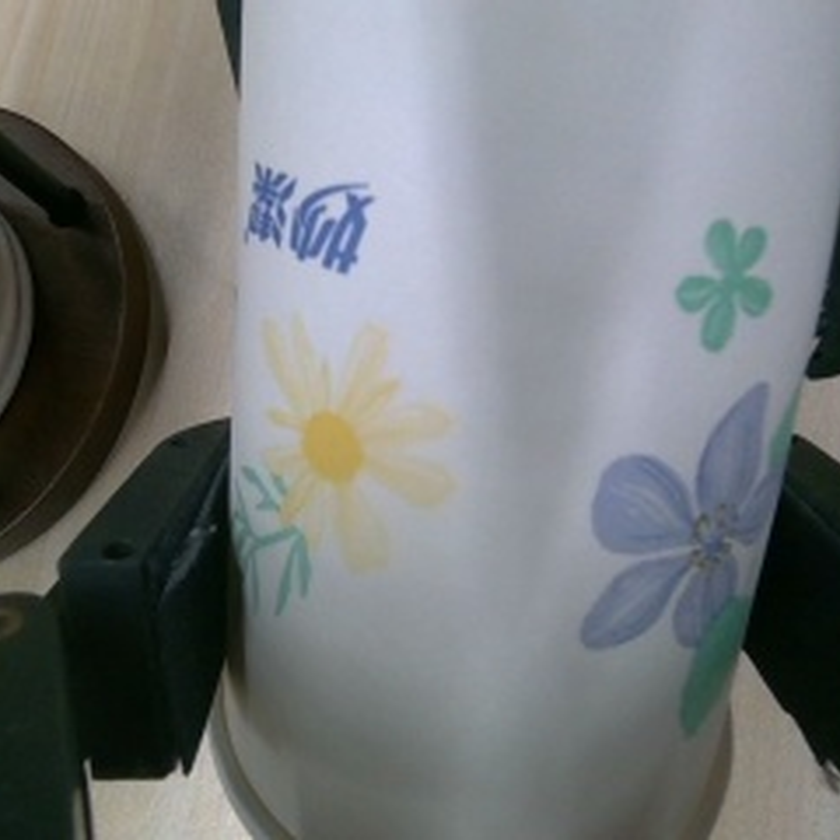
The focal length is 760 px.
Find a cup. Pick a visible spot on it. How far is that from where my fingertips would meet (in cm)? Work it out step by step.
Where the fingertips would meet: at (471, 463), depth: about 11.2 cm
Cup: at (544, 169), depth: about 4.4 cm
Forward = object depth - fingertip depth = 4.4 - 11.2 = -6.8 cm
Right of the fingertips: about -0.2 cm
Down from the fingertips: about -2.1 cm
Distance = sqrt(forward^2 + right^2 + down^2) = sqrt((-6.8)^2 + (-0.2)^2 + (-2.1)^2) = 7.1 cm
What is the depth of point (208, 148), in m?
0.171
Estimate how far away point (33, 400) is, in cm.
15.1
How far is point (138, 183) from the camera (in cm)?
17.1
